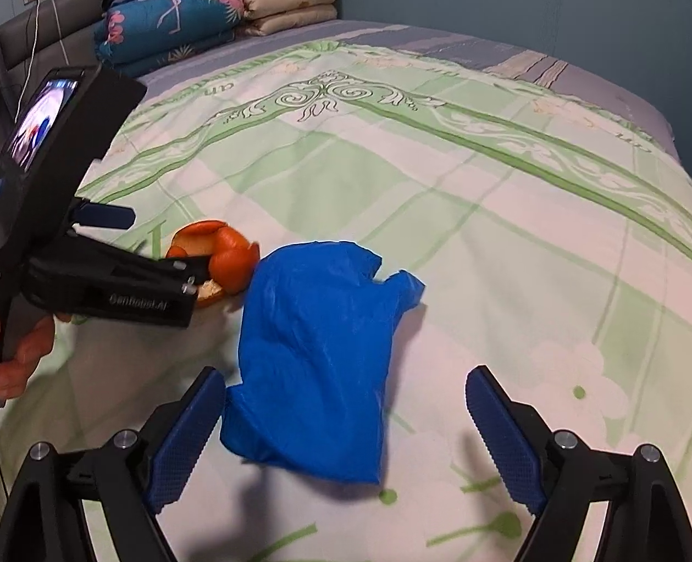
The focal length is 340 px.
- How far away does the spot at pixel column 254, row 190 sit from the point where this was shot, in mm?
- 292 millimeters
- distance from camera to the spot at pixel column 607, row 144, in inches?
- 12.3 inches
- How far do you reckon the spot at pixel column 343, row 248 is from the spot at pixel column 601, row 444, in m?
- 0.177 meters
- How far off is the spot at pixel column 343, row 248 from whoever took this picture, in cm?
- 18.4 centimeters
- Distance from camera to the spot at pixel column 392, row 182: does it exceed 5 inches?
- yes
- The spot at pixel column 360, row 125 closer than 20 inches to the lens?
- yes
